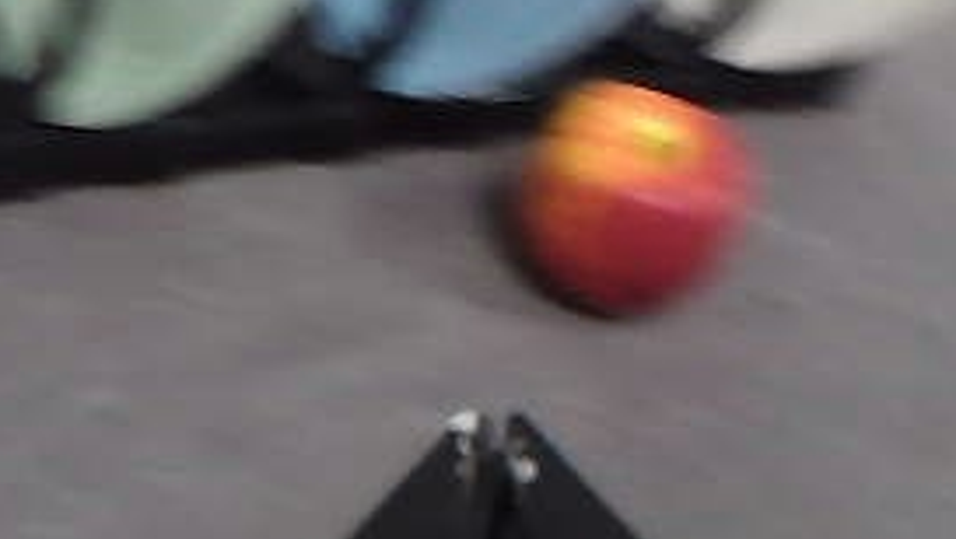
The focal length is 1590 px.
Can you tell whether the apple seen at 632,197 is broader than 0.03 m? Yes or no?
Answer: yes
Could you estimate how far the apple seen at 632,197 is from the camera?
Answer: 0.498 m
